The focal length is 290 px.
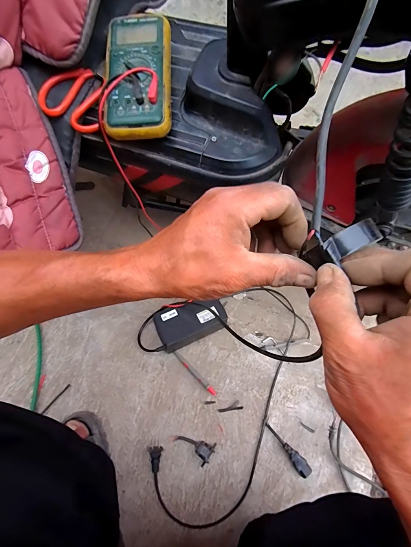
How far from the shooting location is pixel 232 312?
70.4 centimetres

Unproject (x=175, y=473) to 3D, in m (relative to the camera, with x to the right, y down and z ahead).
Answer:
(-0.057, 0.377, 0.539)

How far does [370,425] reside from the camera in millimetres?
151

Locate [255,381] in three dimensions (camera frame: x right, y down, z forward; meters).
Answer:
(0.109, 0.234, 0.619)

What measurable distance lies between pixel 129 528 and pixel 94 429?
175mm

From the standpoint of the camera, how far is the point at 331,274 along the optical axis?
181 millimetres

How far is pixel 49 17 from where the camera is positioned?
0.378 m

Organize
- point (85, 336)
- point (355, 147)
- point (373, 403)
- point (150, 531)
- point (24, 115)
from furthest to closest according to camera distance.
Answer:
point (85, 336) → point (150, 531) → point (24, 115) → point (355, 147) → point (373, 403)

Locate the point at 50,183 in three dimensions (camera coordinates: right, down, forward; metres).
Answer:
(-0.239, -0.140, 0.443)

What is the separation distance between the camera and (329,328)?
0.166 m

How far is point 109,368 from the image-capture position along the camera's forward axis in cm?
62.2

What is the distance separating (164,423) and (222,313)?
0.831 ft

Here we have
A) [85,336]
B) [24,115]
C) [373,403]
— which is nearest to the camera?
[373,403]

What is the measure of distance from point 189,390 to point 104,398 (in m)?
0.177

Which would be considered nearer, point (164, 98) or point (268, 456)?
point (164, 98)

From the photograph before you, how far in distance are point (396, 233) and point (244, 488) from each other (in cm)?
53.4

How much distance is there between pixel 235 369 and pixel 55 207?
473mm

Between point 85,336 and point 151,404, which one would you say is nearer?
point 151,404

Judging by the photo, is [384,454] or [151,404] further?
[151,404]

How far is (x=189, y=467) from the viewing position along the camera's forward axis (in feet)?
1.785

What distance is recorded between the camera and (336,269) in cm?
18.1

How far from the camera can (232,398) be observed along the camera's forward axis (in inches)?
23.55

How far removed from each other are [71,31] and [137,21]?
3.71 inches
